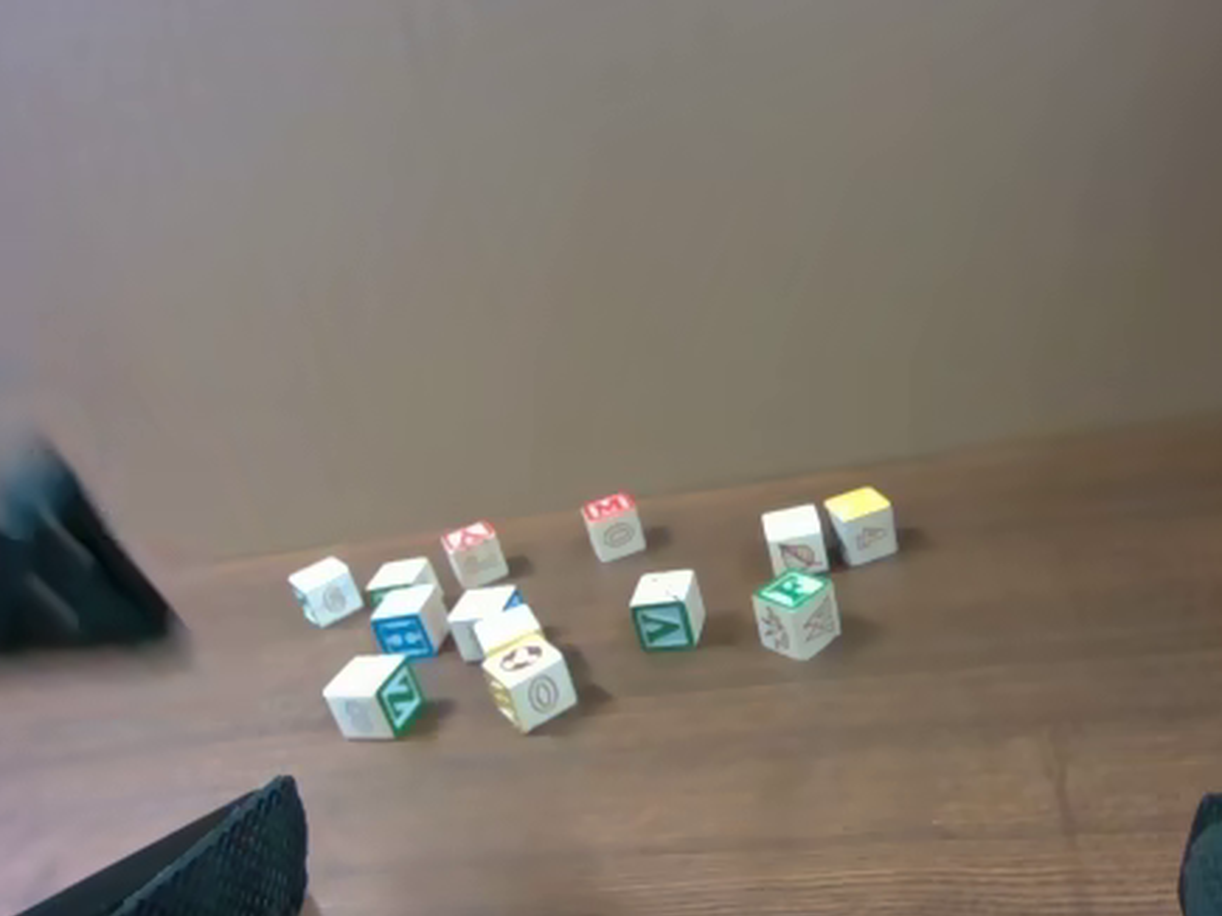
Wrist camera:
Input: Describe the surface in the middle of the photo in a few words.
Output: A brown wood-grain surface
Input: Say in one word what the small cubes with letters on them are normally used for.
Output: Playing
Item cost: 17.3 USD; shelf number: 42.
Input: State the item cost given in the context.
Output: 17.3 USD
Input: what is distance between the green-faced cube at [380, 695] and the pale cube at [529, 678]
Output: About 3.1 inches.
Input: the green-faced cube at [380, 695] how wide
Output: About 1.6 inches.
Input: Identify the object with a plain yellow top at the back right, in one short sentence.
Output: It is a pale toy block with a picture on its side.
